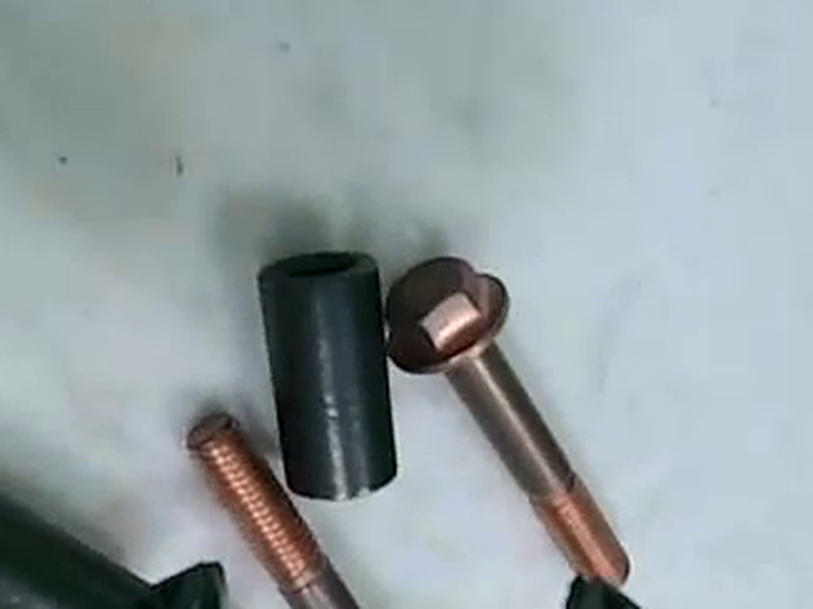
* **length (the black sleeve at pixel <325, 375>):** 3.6 centimeters
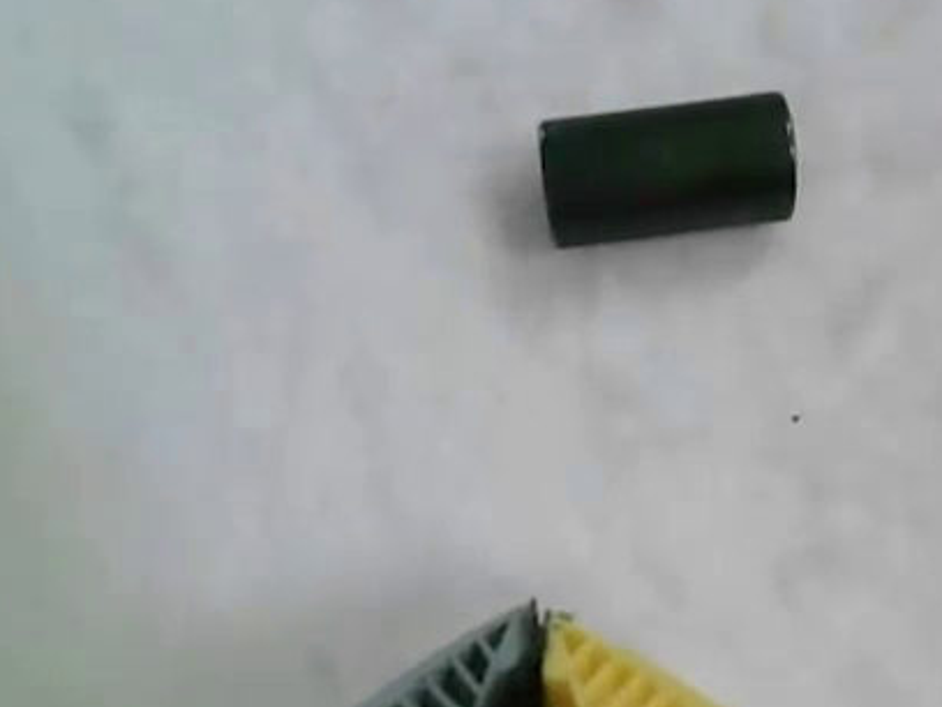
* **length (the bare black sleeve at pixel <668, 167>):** 3.4 centimeters
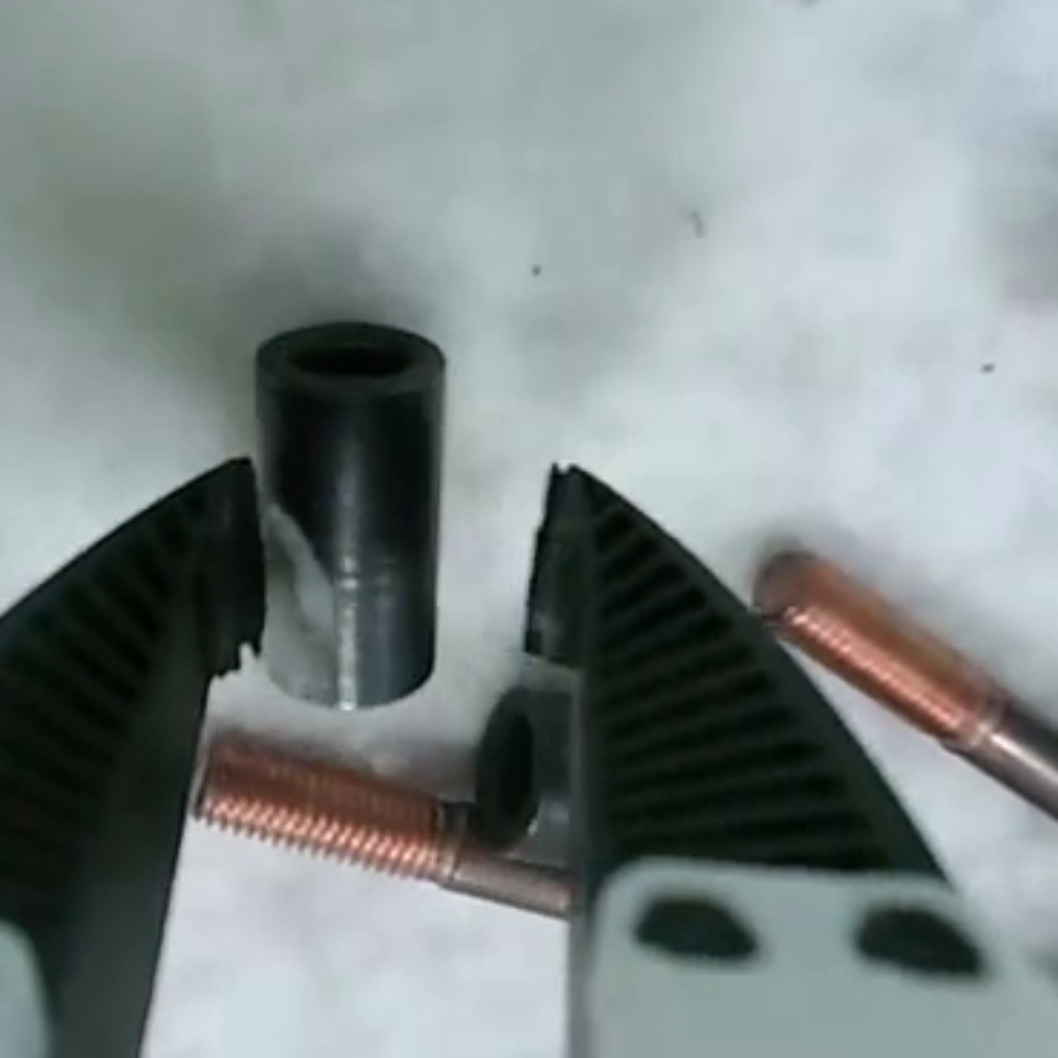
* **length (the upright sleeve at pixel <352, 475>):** 4.0 centimeters
